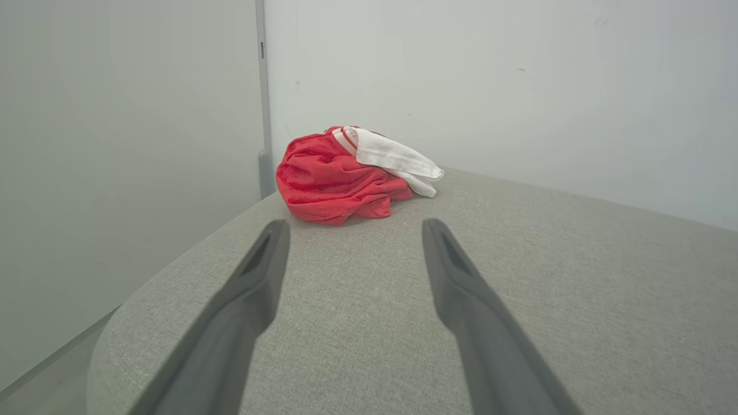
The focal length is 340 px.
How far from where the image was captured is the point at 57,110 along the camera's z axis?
0.468m

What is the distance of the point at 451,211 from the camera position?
0.414 m

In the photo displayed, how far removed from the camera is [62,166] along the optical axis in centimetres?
49.1

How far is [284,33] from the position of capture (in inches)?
31.24

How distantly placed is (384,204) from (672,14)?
0.569m

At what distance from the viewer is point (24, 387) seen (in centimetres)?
50.2

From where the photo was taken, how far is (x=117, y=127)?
0.553m

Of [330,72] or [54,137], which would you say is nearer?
[54,137]

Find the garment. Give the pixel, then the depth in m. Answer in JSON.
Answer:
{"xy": [335, 178], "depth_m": 0.364}

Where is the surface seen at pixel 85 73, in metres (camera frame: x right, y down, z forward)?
(-0.431, -0.204, 0.489)

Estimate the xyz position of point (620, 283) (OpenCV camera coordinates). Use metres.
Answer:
(0.236, 0.071, 0.307)

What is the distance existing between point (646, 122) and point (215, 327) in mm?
749

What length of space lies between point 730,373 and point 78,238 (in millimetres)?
812

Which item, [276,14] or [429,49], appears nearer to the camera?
[429,49]

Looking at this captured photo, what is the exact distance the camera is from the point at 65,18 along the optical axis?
446mm

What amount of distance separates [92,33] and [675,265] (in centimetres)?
81.9

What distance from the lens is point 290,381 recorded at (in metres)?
0.231

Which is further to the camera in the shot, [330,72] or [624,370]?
[330,72]
